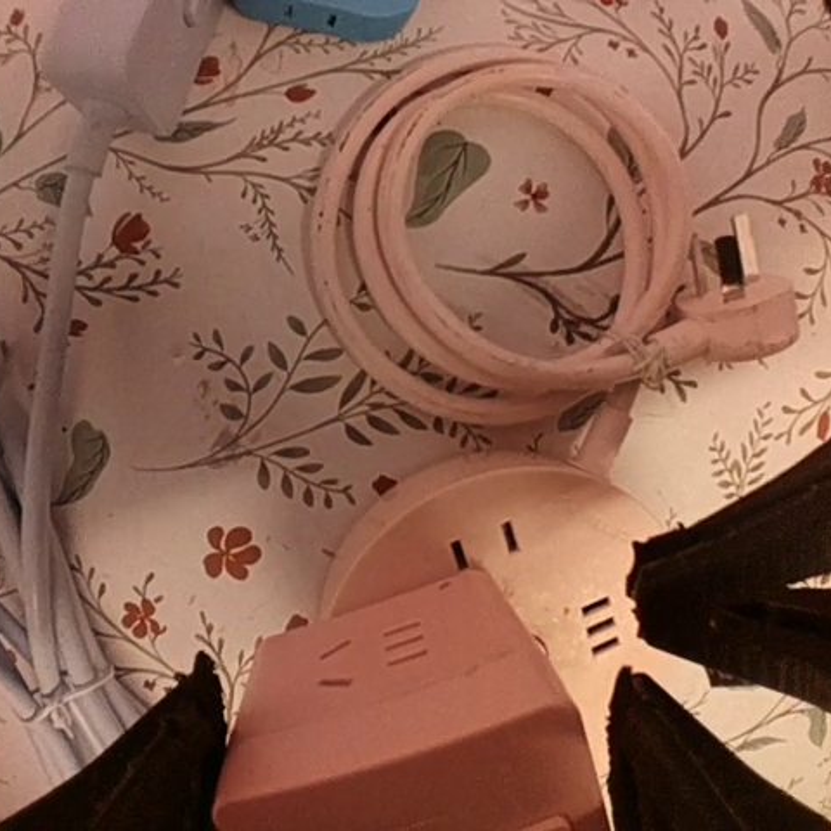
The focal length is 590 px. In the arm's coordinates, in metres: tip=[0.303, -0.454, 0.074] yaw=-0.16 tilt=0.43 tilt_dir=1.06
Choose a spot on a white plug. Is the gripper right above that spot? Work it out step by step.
White plug: pixel (130, 56)
Spot straight below the gripper: (418, 706)
Error right in the image ≈ -0.060 m
Error up in the image ≈ 0.130 m
Image right, in the arm's axes = (cos(yaw), sin(yaw)) = (cos(-0.16), sin(-0.16)) = (0.987, -0.159)
Image up, in the arm's axes = (-sin(yaw), cos(yaw)) = (0.159, 0.987)
Move = error right × image right + error up × image up = -0.060 × (0.987, -0.159) + 0.130 × (0.159, 0.987) = (-0.039, 0.138) m
Goal = tip + move = (0.303, -0.454) + (-0.039, 0.138) = (0.264, -0.316) m
Length of the move = √((-0.039)² + 0.138²) = 0.143 m
Lined up (within 0.02 m)? 0.143 ≥ 0.02, so no
